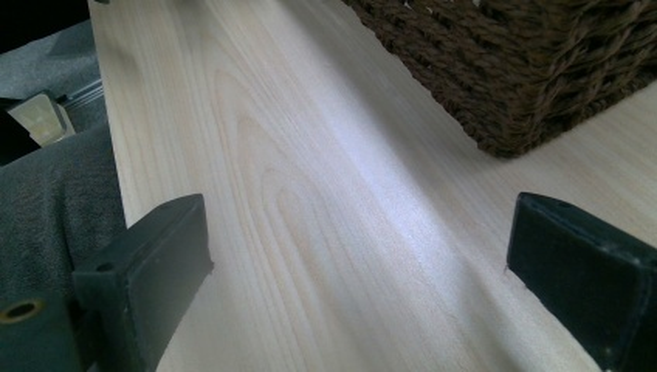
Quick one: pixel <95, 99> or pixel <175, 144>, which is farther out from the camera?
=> pixel <95, 99>
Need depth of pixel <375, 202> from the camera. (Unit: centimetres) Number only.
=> 14.3
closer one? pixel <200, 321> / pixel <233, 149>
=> pixel <200, 321>
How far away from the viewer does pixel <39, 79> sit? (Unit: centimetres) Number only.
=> 123.5
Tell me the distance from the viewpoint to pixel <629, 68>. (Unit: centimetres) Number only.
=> 13.3
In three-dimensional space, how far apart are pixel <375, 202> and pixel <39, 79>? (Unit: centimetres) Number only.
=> 159.0
